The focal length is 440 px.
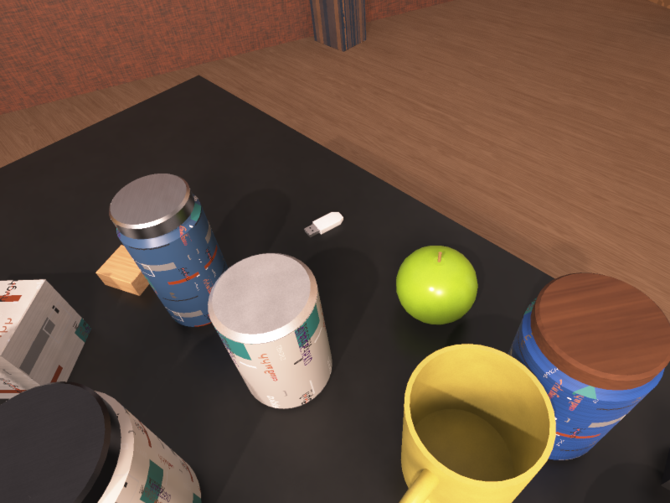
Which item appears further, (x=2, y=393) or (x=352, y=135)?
(x=352, y=135)

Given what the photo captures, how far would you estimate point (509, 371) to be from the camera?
0.880 feet

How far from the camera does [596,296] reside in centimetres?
25.1

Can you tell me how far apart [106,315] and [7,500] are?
251 mm

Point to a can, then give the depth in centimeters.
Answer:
[273, 328], 27.5 centimeters

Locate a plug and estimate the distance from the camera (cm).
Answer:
(324, 224), 47.7 cm

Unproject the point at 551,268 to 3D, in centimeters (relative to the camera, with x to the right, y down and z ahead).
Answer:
(67.7, 5.4, 138.9)

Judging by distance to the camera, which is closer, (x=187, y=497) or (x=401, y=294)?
(x=187, y=497)

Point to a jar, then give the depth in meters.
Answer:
(170, 243), 0.328 meters

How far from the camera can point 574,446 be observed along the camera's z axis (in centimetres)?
28.4

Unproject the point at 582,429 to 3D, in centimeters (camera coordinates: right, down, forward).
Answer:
(14.7, 10.5, 26.3)

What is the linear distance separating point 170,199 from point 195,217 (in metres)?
0.023

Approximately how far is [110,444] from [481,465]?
0.781 feet

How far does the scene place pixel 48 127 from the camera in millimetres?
2250

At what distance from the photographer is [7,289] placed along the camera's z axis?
1.186ft

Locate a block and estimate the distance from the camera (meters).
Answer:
(122, 272), 0.438 meters

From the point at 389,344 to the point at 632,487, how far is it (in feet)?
0.627

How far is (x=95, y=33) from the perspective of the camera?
228.5 centimetres

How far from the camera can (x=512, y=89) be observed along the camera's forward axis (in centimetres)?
208.7

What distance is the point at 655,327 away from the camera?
23.6 cm

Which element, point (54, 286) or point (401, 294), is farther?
point (54, 286)
